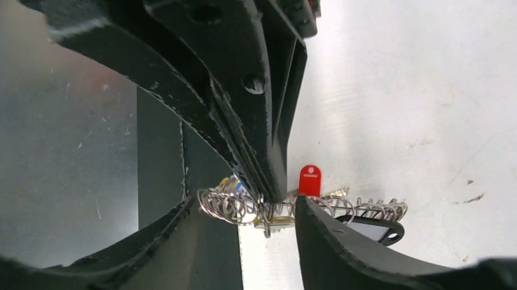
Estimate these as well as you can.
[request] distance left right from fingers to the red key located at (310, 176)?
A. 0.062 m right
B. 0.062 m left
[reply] A
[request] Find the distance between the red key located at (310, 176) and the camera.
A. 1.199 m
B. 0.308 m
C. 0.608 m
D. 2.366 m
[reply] B
